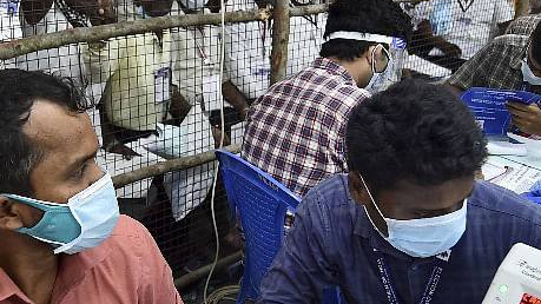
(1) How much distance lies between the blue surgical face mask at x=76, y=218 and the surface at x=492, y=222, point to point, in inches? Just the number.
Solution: 22.6
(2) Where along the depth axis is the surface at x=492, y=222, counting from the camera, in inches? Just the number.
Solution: 41.1
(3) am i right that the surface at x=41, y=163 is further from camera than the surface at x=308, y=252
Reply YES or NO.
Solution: NO
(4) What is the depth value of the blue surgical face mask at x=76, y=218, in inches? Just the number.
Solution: 34.3
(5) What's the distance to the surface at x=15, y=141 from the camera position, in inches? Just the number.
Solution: 33.0
